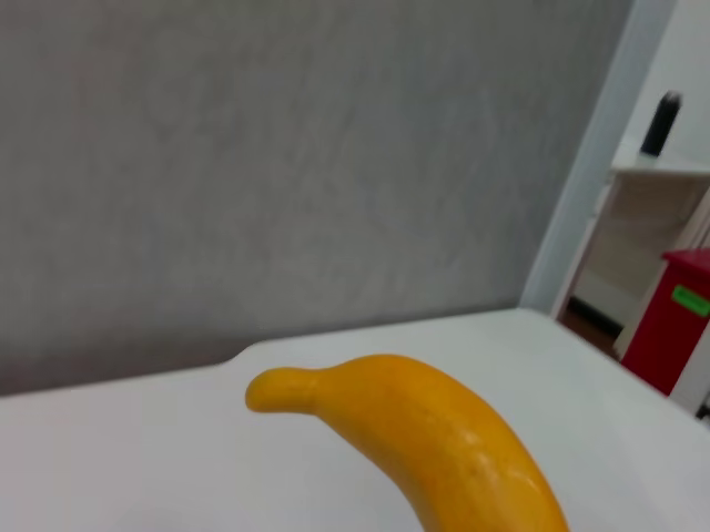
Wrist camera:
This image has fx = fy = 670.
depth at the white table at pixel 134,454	46.4cm.
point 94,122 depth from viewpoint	45.8cm.
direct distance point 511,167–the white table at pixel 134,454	45.7cm.
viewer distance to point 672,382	172.9cm.
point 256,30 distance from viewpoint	48.6cm.
